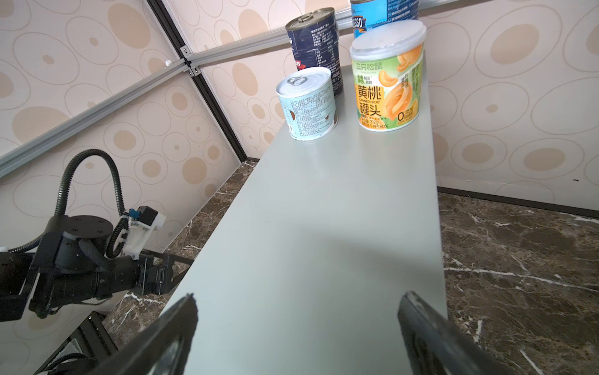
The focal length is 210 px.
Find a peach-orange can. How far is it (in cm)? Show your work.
Pixel: (385, 51)
Edge pixels: (353, 75), (421, 75)
Apparent span = 421 - 353 = 68 px
True span ~ 7.1 cm
Distance = focal length * true span / apparent span = 210 * 7.1 / 68 = 21.9 cm
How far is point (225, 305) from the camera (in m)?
0.165
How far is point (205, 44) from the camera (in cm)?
69.1
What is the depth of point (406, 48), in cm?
19.8
